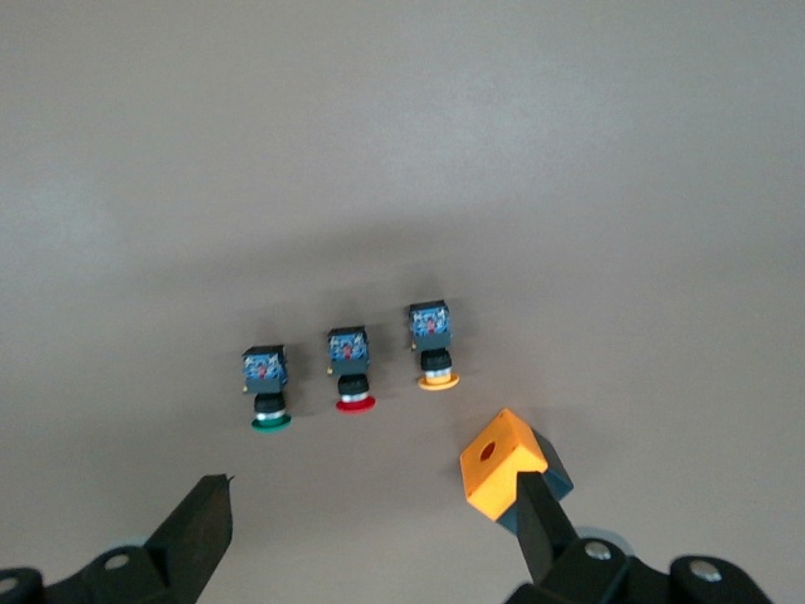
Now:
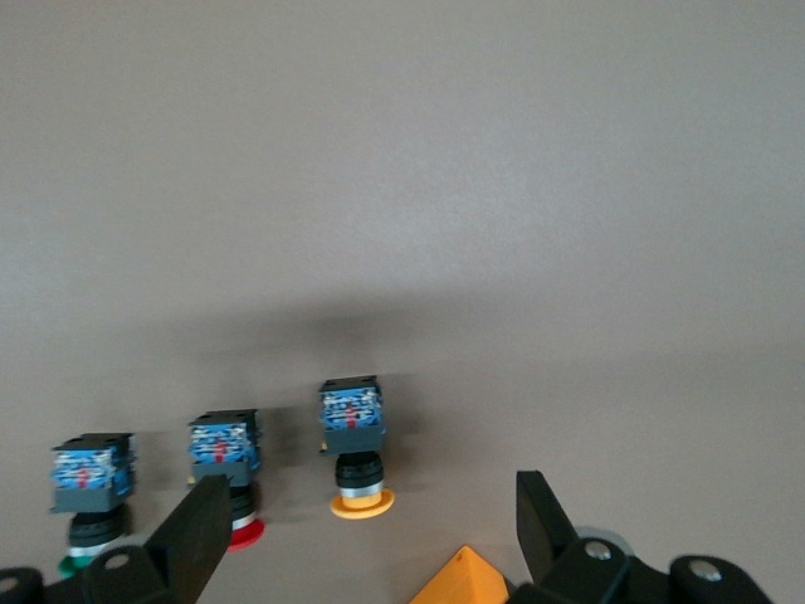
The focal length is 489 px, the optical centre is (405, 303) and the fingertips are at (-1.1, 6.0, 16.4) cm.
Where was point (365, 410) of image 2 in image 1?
[440, 322]
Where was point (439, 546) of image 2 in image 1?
[488, 409]
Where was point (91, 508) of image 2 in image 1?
[268, 391]
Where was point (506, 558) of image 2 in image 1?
[532, 416]
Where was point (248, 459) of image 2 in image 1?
[365, 356]
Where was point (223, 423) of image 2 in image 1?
[348, 334]
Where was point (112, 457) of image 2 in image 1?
[278, 358]
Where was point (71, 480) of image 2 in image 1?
[255, 373]
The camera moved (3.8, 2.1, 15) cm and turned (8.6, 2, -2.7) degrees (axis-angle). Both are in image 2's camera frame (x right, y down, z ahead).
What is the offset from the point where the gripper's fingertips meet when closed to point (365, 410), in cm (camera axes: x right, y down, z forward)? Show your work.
In image 1: (440, 322)
Lens distortion: small
Without the rotation = (440, 322) rotated by (-8.6, -2, 2.7) degrees = (421, 398)
Shift in x = 421 − 365 = 56 px
Pixels from centre = 421 − 405 = 16 px
Depth = (focal length × move right − pixels from centre × move ahead) / shift = (489 × 3.8 − 16 × 15) / 56 = (1858.2 − 240) / 56 = 1618.2 / 56 = 28.9 cm
Right of the camera = (x − centre x) × depth / focal length = (365 − 405) × 28.9 / 489 = -2.4 cm
Down from the camera = (y − centre y) × depth / focal length = (410 − 303) × 28.9 / 489 = 6.3 cm
Offset = (right, down, depth) − fingertips = (-2.4, 6.3, 28.9) − (-1.1, 6.0, 16.4) = (-1.3, 0.3, 12.5) cm
Between the fingers? no
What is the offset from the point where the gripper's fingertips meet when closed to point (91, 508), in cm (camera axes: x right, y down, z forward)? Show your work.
In image 1: (268, 391)
Lens distortion: small
Without the rotation = (268, 391) rotated by (-8.6, -2, 2.7) degrees = (238, 463)
Shift in x = 238 − 91 = 147 px
Pixels from centre = 238 − 405 = -167 px
Depth = (focal length × move right − pixels from centre × move ahead) / shift = (489 × 3.8 − (-167) × 15) / 147 = (1858.2 − (-2505)) / 147 = 4363.2 / 147 = 29.7 cm
Right of the camera ≈ -19.4 cm
Down from the camera ≈ 12.6 cm
Offset = (right, down, depth) − fingertips = (-19.4, 12.6, 29.7) − (-1.1, 6.0, 16.4) = (-18.3, 6.6, 13.3) cm
Between the fingers? no
